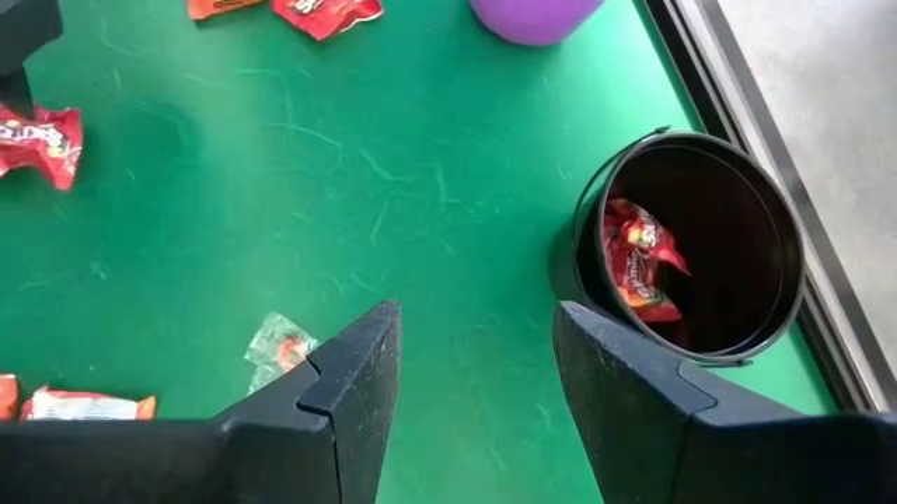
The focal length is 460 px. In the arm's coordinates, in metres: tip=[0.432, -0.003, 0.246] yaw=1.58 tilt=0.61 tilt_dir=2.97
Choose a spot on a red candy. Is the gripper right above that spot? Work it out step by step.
Red candy: pixel (42, 142)
Going straight down, the gripper lands at: (419, 349)
Error right in the picture ≈ -0.262 m
Error up in the picture ≈ 0.134 m
Picture right, in the arm's axes = (cos(yaw), sin(yaw)) = (cos(1.58), sin(1.58)) = (-0.009, 1.000)
Picture up, in the arm's axes = (-sin(yaw), cos(yaw)) = (-1.000, -0.009)
Move = error right × picture right + error up × picture up = -0.262 × (-0.009, 1.000) + 0.134 × (-1.000, -0.009) = (-0.132, -0.263) m
New position = tip + move = (0.432, -0.003) + (-0.132, -0.263) = (0.300, -0.266) m
Length of the move = √((-0.132)² + (-0.263)²) = 0.294 m
Lined up (within 0.02 m)? 0.294 ≥ 0.02, so no
